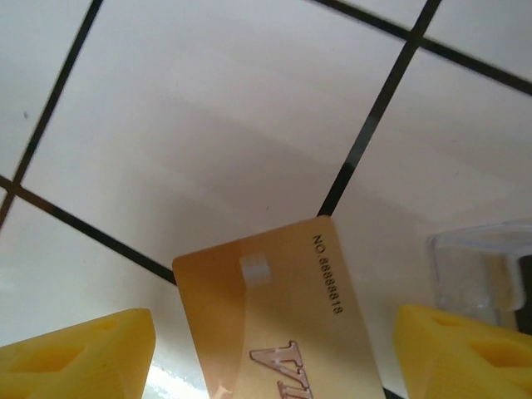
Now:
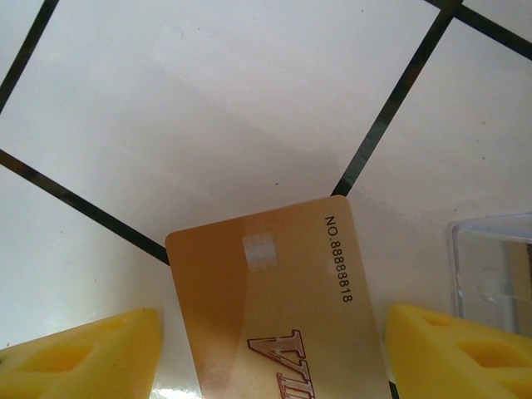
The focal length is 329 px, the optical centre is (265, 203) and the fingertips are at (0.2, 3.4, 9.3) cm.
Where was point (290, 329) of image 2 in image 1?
[287, 340]
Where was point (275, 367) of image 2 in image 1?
[276, 376]
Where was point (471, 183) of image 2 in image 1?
[445, 198]
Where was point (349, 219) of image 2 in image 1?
[334, 237]
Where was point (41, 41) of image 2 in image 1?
[67, 86]
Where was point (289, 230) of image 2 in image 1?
[281, 250]
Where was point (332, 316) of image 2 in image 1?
[325, 327]
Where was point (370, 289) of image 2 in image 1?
[358, 300]
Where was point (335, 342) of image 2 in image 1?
[329, 351]
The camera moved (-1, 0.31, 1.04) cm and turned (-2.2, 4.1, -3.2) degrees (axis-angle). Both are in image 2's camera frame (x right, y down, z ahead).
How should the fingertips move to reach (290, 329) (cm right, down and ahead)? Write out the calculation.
In image 1: (287, 340)
Lens distortion: small
Without the rotation = (287, 340) rotated by (2.2, -4.1, 3.2) degrees = (256, 326)
Shift in x = 256 − 290 = -34 px
Pixels from centre = 256 − 265 = -9 px
Depth = (focal length × move right − pixels from centre × move ahead) / shift = (329 × (-1) − (-9) × 1.04) / (-34) = (-329 − (-9.36)) / (-34) = -319.64 / (-34) = 9.4 cm
Right of the camera = (x − centre x) × depth / focal length = (290 − 265) × 9.4 / 329 = 0.7 cm
Down from the camera = (y − centre y) × depth / focal length = (329 − 203) × 9.4 / 329 = 3.6 cm
Offset = (right, down, depth) − fingertips = (0.7, 3.6, 9.4) − (0.2, 3.4, 9.3) = (0.5, 0.2, 0.1) cm
Between the fingers? yes
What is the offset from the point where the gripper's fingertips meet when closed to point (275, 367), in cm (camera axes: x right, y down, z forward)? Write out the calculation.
In image 1: (276, 376)
Lens distortion: small
Without the rotation = (276, 376) rotated by (2.2, -4.1, 3.2) degrees = (243, 360)
Shift in x = 243 − 275 = -32 px
Pixels from centre = 243 − 265 = -22 px
Depth = (focal length × move right − pixels from centre × move ahead) / shift = (329 × (-1) − (-22) × 1.04) / (-32) = (-329 − (-22.88)) / (-32) = -306.12 / (-32) = 9.6 cm
Right of the camera = (x − centre x) × depth / focal length = (275 − 265) × 9.6 / 329 = 0.3 cm
Down from the camera = (y − centre y) × depth / focal length = (367 − 203) × 9.6 / 329 = 4.8 cm
Offset = (right, down, depth) − fingertips = (0.3, 4.8, 9.6) − (0.2, 3.4, 9.3) = (0.1, 1.4, 0.3) cm
Between the fingers? maybe
